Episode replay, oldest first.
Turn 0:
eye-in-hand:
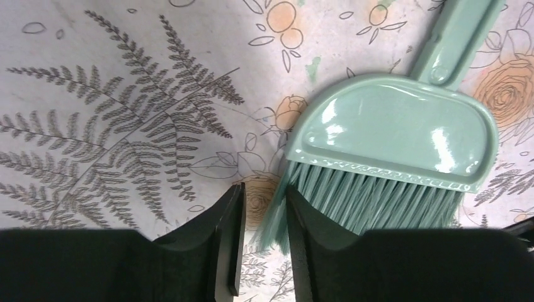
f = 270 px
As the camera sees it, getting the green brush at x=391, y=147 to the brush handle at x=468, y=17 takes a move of 1.0 in to the right, 2.3 in up and 0.9 in back.
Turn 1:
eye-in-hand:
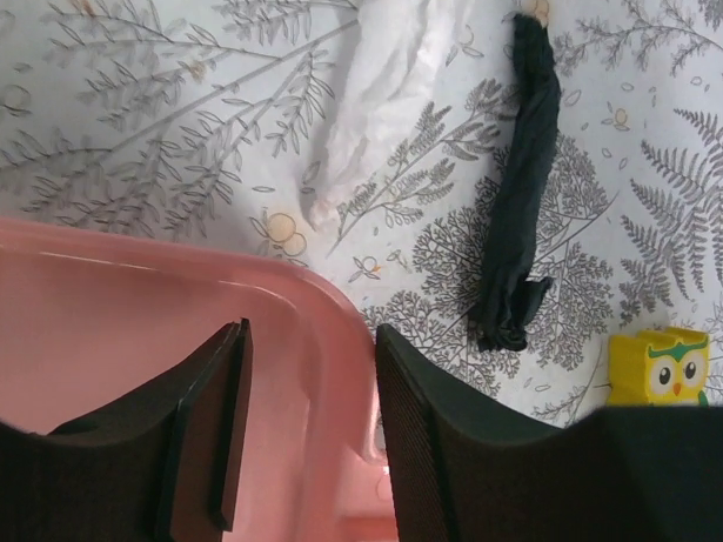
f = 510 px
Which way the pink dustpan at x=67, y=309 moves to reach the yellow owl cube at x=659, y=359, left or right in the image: right.
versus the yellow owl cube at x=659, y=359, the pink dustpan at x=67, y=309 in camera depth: closer
